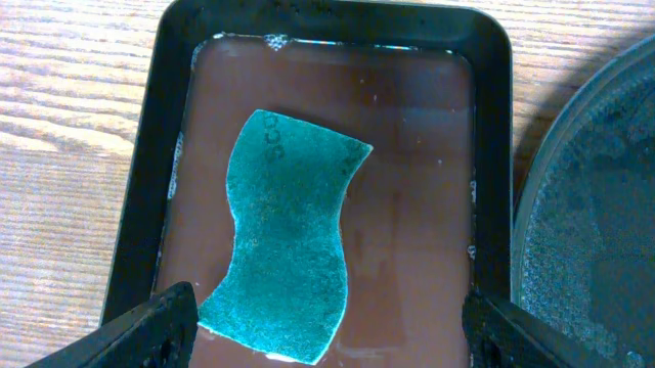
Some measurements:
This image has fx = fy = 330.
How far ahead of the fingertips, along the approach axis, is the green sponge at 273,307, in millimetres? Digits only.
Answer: 47
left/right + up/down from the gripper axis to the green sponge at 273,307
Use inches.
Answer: 1.0 to the left, then 2.0 down
